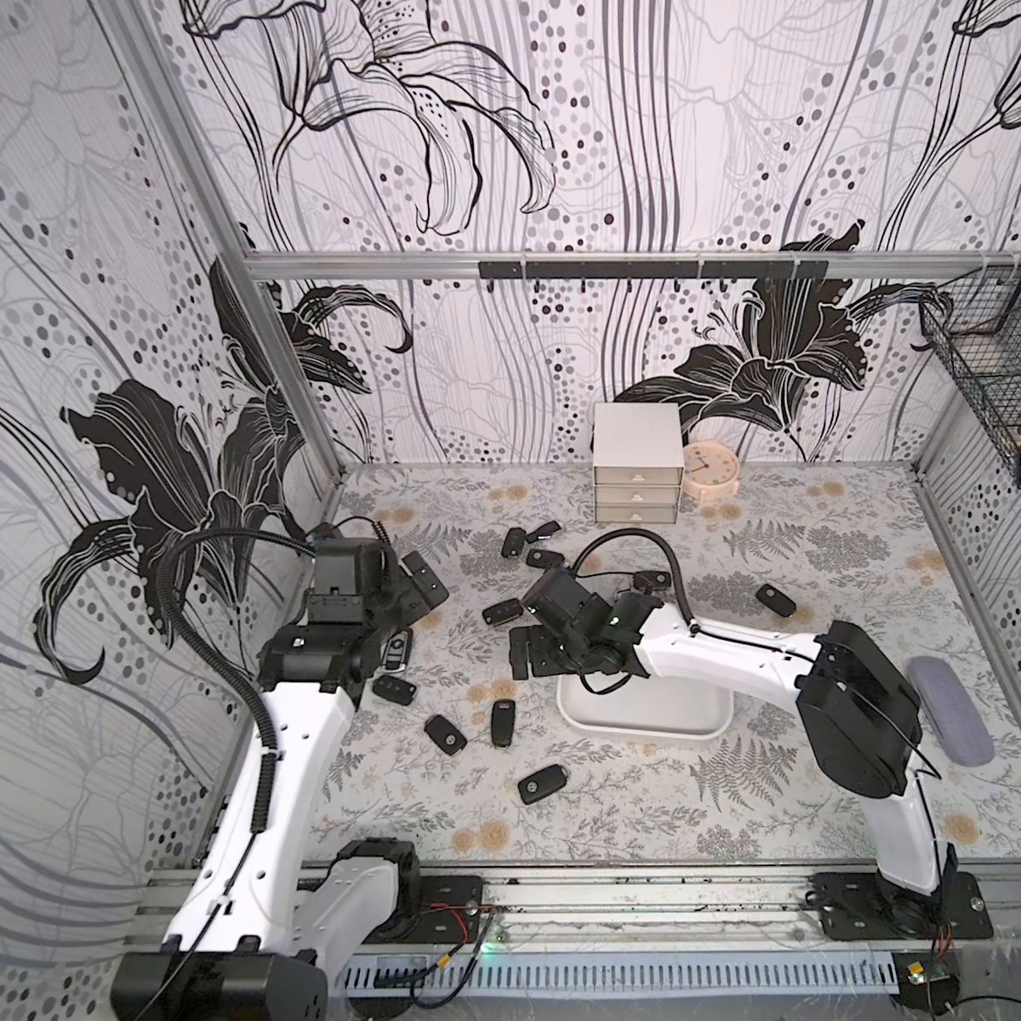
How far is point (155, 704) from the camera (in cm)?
78.8
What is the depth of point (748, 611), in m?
1.02
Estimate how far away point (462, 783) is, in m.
0.85
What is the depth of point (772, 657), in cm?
54.2
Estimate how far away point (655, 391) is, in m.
1.15
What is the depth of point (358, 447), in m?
1.24
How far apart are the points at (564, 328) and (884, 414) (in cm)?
63.4
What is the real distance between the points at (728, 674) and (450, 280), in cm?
74.9
